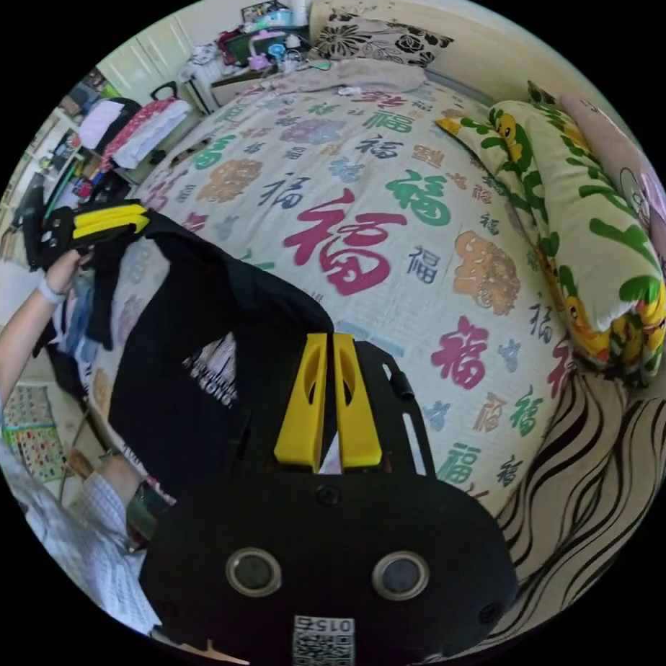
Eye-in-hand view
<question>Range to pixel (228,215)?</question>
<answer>approximately 38.9 cm</answer>
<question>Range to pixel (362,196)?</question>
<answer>approximately 37.2 cm</answer>
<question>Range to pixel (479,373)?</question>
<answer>approximately 32.7 cm</answer>
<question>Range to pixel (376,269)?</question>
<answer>approximately 35.3 cm</answer>
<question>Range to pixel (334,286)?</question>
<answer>approximately 35.2 cm</answer>
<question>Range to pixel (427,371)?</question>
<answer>approximately 33.1 cm</answer>
